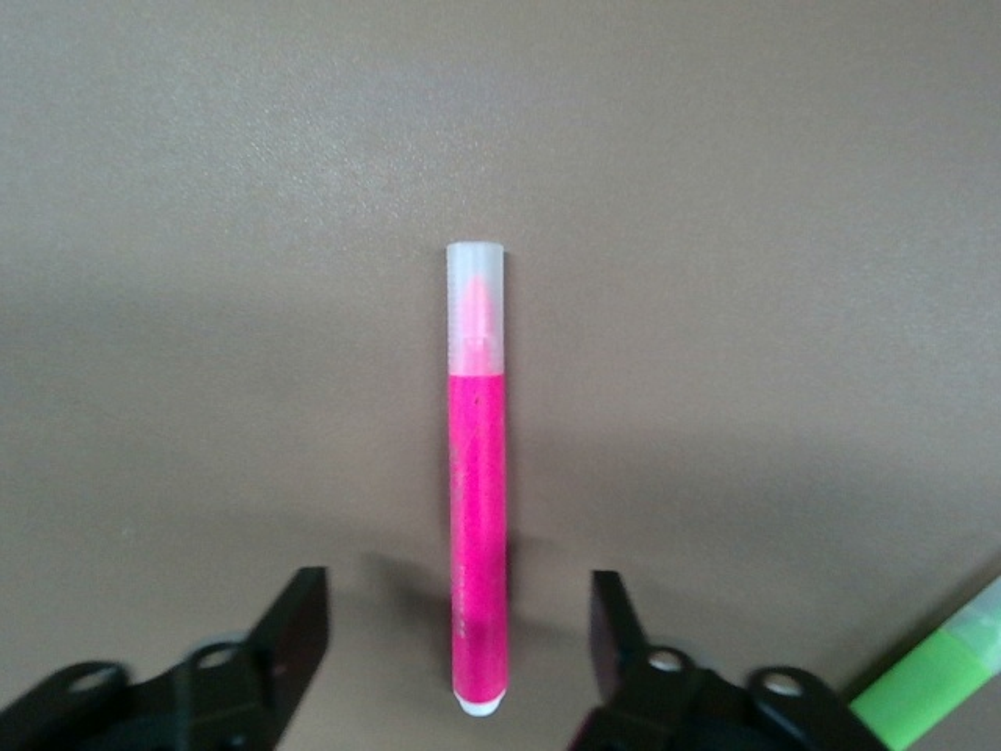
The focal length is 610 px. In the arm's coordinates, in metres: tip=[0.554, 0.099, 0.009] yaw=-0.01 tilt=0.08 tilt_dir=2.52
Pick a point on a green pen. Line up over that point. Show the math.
Green pen: at (926, 679)
Going straight down, the gripper lands at: (466, 592)
Error right in the image ≈ 0.126 m
Error up in the image ≈ -0.024 m
Image right, in the arm's axes = (cos(yaw), sin(yaw)) = (cos(-0.01), sin(-0.01)) = (1.000, -0.010)
Image up, in the arm's axes = (-sin(yaw), cos(yaw)) = (0.010, 1.000)
Move = error right × image right + error up × image up = 0.126 × (1.000, -0.010) + (-0.024) × (0.010, 1.000) = (0.126, -0.025) m
Target = tip + move = (0.554, 0.099) + (0.126, -0.025) = (0.680, 0.074) m
Length of the move = √(0.126² + (-0.025)²) = 0.128 m
Lined up before moving (within 0.02 m)? 0.128 ≥ 0.02, so no
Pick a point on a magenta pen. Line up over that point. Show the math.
Magenta pen: at (477, 501)
Going straight down, the gripper lands at: (466, 592)
Error right in the image ≈ 0.004 m
Error up in the image ≈ 0.026 m
Image right, in the arm's axes = (cos(yaw), sin(yaw)) = (cos(-0.01), sin(-0.01)) = (1.000, -0.010)
Image up, in the arm's axes = (-sin(yaw), cos(yaw)) = (0.010, 1.000)
Move = error right × image right + error up × image up = 0.004 × (1.000, -0.010) + 0.026 × (0.010, 1.000) = (0.004, 0.026) m
Target = tip + move = (0.554, 0.099) + (0.004, 0.026) = (0.558, 0.125) m
Length of the move = √(0.004² + 0.026²) = 0.026 m
Lined up before moving (within 0.02 m)? 0.026 ≥ 0.02, so no
